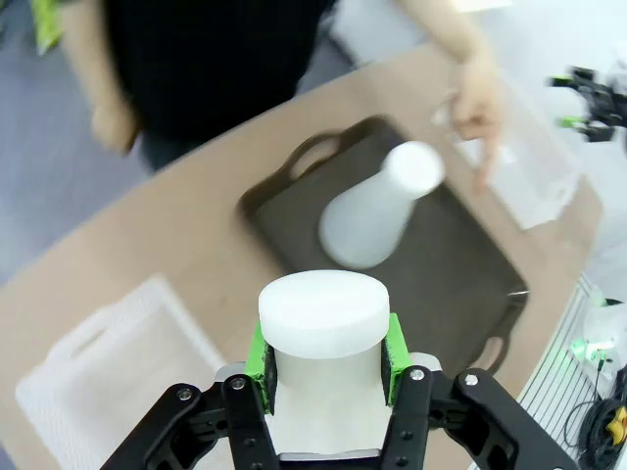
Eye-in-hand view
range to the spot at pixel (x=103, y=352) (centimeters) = 35
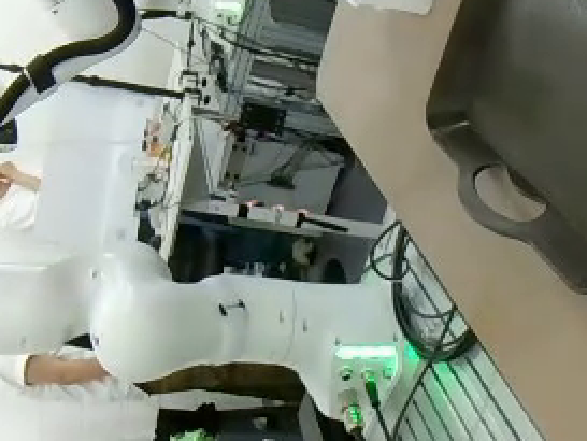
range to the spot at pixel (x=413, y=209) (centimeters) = 69
